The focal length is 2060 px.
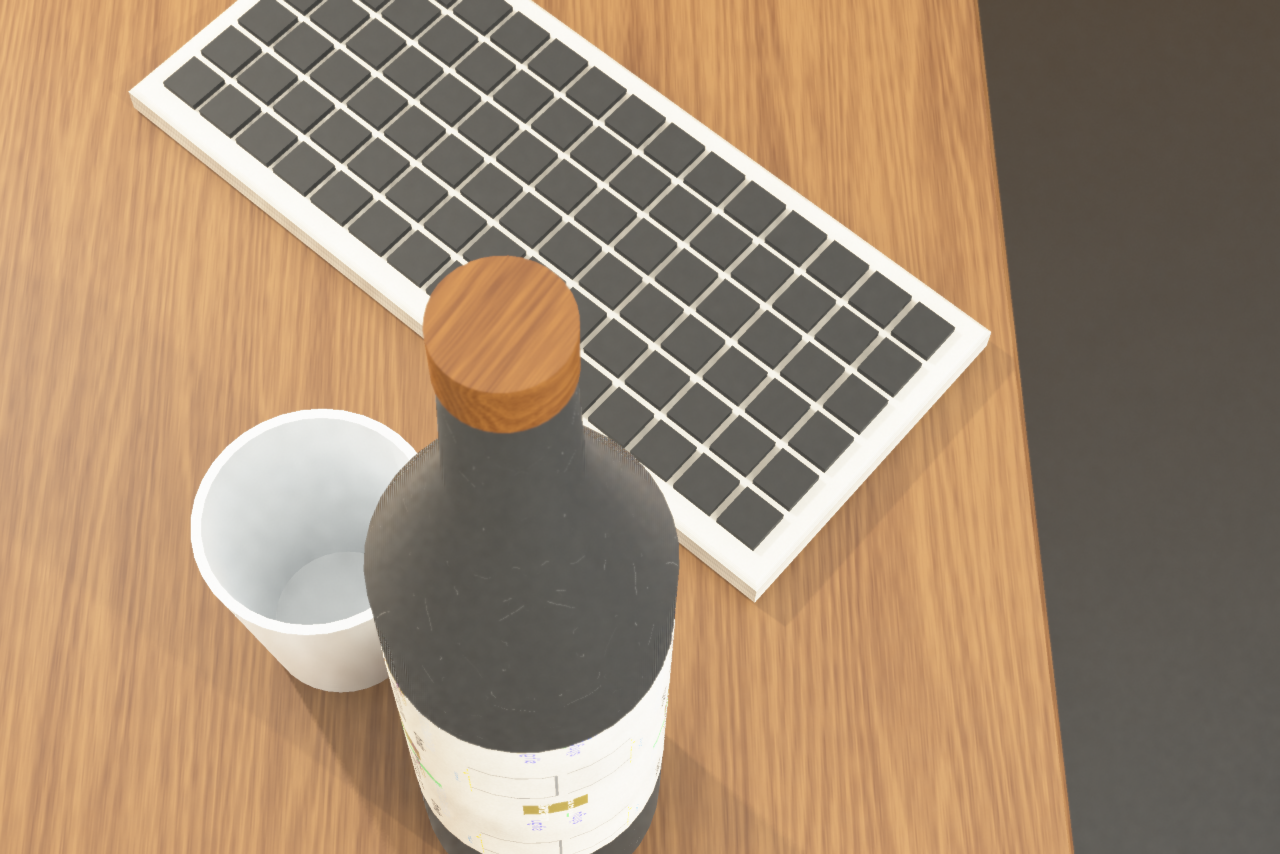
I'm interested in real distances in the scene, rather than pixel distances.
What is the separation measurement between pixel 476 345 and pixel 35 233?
1.343 feet

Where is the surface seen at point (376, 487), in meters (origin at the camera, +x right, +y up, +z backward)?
(-0.083, -0.019, -0.653)

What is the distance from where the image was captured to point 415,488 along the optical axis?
465mm

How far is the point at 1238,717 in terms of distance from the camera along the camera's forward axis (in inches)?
61.84

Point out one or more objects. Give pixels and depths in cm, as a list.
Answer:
- bottle [524, 585]: 45.4 cm

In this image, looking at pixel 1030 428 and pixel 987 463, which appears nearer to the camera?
pixel 987 463

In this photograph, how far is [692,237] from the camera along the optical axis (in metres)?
0.738

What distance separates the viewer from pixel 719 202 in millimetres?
742

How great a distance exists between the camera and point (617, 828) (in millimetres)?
607

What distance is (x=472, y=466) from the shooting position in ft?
1.379

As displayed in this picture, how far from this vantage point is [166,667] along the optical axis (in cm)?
67.8

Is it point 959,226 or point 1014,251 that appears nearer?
point 959,226

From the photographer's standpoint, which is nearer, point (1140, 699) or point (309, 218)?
point (309, 218)

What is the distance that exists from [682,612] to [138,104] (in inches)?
11.08

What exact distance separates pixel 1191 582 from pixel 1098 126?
43.0cm

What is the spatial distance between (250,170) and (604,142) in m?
0.129

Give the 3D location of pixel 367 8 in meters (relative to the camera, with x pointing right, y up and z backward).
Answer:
(-0.103, 0.158, -0.780)

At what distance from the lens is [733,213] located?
0.739 meters
